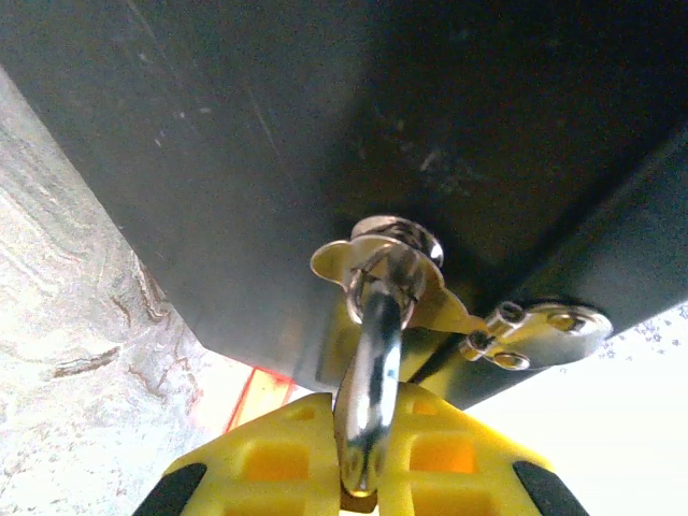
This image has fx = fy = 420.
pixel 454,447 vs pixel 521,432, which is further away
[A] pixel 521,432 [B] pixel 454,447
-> [A] pixel 521,432
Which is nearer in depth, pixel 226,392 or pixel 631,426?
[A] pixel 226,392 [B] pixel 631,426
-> [A] pixel 226,392
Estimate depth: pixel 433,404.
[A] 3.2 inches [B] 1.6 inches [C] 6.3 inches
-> [A] 3.2 inches
